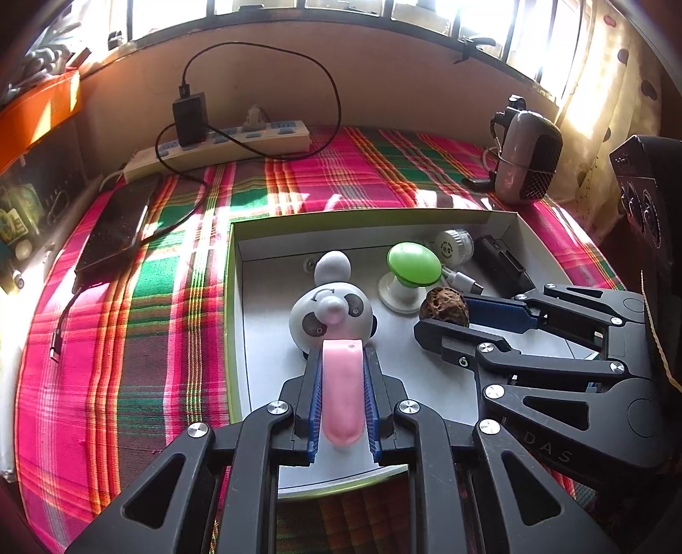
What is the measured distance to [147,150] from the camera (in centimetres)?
26.3

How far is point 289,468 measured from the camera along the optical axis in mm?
99

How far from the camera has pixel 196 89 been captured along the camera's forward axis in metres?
0.27

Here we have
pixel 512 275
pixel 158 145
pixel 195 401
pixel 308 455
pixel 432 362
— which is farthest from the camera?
pixel 158 145

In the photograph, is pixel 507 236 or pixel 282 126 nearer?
pixel 507 236

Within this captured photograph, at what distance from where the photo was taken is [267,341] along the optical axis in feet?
0.46

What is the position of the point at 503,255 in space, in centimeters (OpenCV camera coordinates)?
(12.5, -2.7, 17.3)

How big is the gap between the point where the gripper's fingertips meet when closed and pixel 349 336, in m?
0.01

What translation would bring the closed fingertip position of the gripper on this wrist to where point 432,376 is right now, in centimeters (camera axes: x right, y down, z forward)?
(5.2, 1.4, 0.6)

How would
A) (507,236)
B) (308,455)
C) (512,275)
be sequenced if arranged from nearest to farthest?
(308,455) → (512,275) → (507,236)

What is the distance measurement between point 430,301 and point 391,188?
165 mm

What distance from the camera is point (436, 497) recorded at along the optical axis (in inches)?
1.64

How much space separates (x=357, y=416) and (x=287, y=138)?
0.31 metres

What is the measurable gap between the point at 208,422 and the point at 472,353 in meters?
0.13

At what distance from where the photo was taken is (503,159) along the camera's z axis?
24.8 centimetres

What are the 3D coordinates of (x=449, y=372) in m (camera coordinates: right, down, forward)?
(0.063, 0.048, 0.138)

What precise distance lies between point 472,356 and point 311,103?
0.42 metres

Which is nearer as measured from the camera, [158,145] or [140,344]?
[140,344]

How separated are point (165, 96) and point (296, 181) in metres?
0.29

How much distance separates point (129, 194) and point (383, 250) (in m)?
0.28

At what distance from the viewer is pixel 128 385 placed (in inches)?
4.34

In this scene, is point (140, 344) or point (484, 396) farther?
point (140, 344)

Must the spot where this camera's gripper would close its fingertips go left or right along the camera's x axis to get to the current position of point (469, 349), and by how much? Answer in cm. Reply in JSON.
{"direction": "right", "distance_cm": 6.0}

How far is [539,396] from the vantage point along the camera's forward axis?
6.4 centimetres

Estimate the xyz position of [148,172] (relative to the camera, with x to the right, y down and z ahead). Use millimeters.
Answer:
(-241, -147, 239)

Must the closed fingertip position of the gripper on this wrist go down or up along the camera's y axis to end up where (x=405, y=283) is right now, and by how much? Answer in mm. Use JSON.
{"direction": "up", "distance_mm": 39}

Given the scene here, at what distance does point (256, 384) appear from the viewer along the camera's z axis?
0.12 m
